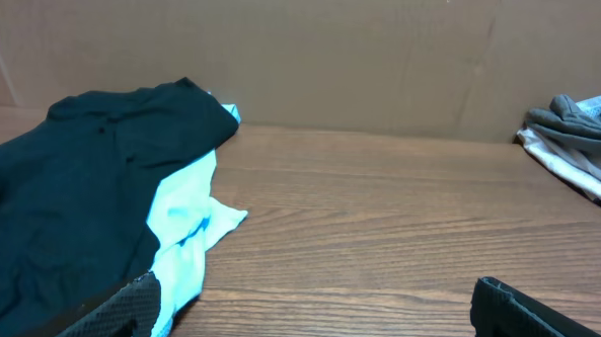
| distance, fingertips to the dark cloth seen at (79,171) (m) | 0.363 |
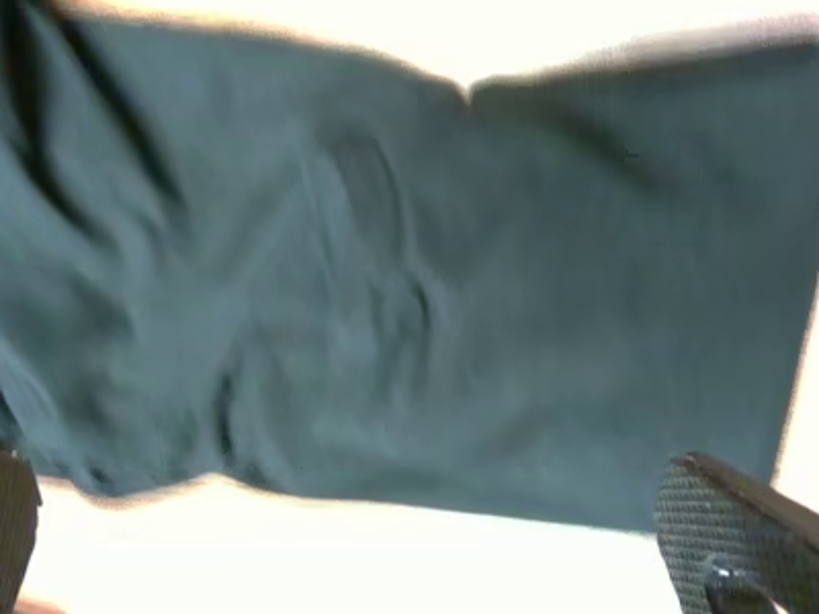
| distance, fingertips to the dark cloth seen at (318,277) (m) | 0.202 |
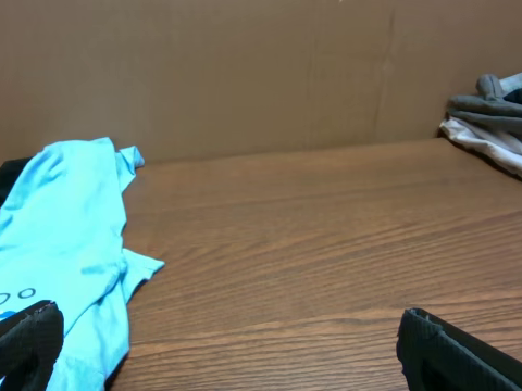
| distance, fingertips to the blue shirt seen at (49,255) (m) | 0.338 |
